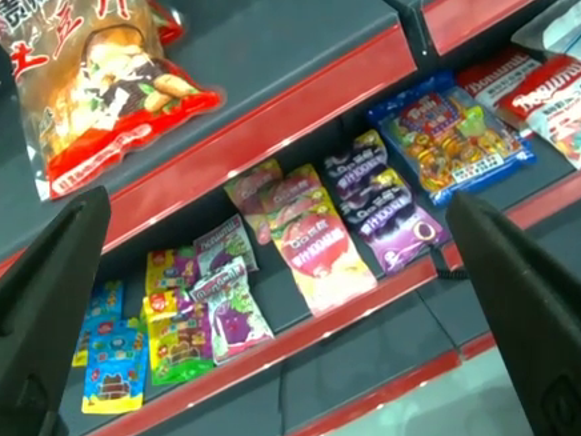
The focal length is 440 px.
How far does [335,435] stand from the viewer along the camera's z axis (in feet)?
3.442

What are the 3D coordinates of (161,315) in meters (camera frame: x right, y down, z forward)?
(-0.225, 0.171, 0.751)

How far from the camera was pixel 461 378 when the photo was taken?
1.045 meters

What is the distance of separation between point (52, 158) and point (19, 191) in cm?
7.6

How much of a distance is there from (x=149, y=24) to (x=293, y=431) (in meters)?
0.895

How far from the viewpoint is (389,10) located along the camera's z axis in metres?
0.358

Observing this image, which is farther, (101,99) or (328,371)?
(328,371)

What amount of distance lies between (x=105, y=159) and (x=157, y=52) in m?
0.103

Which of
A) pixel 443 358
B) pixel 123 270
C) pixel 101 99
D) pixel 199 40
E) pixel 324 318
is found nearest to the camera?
pixel 101 99

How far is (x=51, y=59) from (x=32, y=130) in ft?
0.209

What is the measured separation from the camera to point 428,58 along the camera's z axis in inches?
14.63

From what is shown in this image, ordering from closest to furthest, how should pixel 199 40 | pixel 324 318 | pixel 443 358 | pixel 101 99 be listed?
1. pixel 101 99
2. pixel 199 40
3. pixel 324 318
4. pixel 443 358

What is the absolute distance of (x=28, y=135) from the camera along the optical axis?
38.0cm

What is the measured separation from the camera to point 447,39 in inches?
14.25

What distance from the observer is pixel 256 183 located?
0.825 metres

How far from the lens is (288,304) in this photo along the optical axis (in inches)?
27.90

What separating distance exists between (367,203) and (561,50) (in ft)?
1.267

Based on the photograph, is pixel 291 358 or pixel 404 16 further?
pixel 291 358

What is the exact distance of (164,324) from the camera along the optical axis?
73.9 centimetres

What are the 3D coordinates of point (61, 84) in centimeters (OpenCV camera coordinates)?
(-19.2, -11.2, 35.6)

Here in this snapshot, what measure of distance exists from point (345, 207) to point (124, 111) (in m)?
0.469

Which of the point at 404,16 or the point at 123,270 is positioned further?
the point at 123,270

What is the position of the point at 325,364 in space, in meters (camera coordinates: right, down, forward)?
(0.079, 0.340, 1.029)
